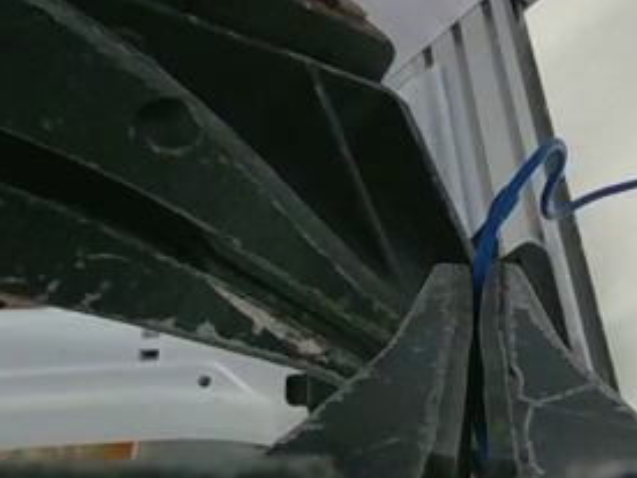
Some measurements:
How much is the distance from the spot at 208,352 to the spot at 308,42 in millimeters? 257 mm
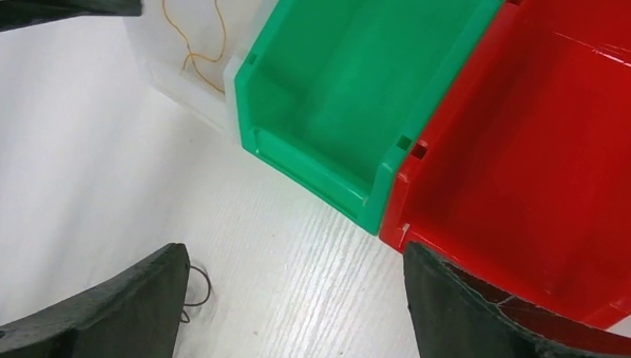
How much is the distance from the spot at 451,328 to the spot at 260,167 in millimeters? 277 mm
